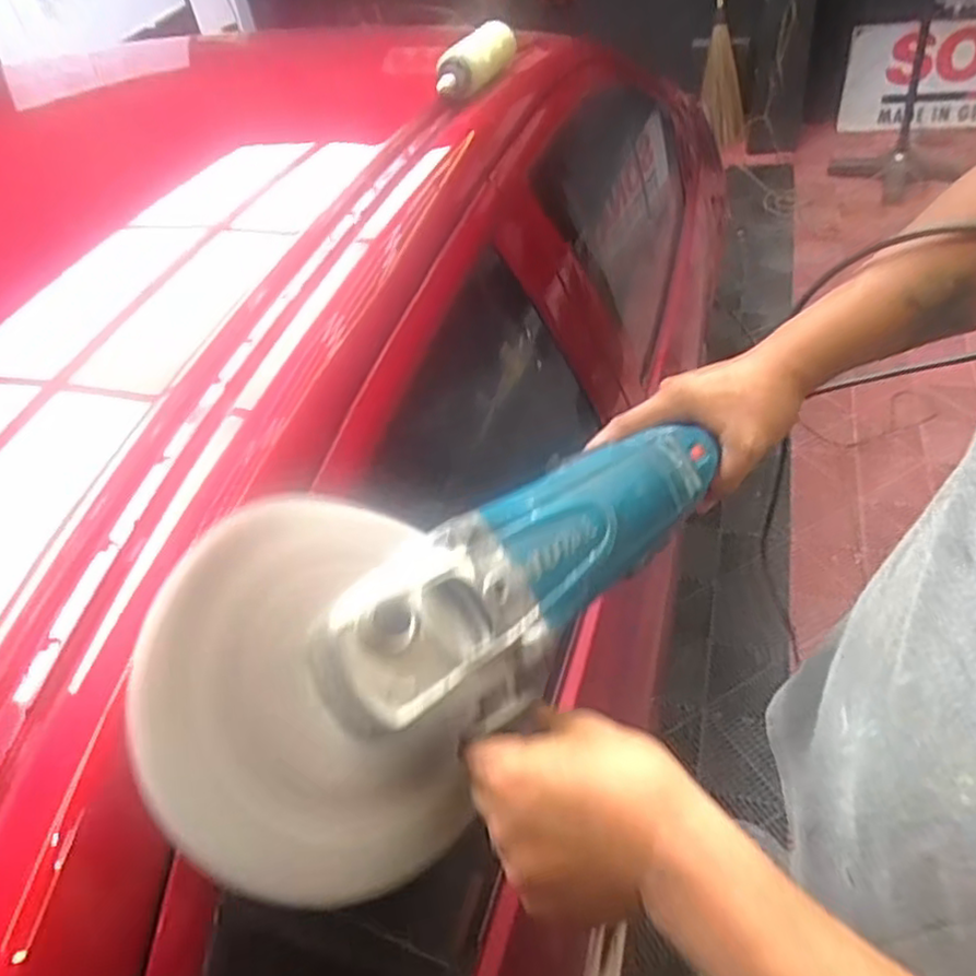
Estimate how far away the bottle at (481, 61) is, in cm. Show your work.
Endpoints: (436, 92), (513, 30)
Real size: about 11.8 cm
Apparent size = sqrt((513 - 436)^2 + (92 - 30)^2) = 99 px
Focal length: about 750 px
Distance = focal length * real size / apparent size = 750 * 11.8 / 99 = 89.4 cm
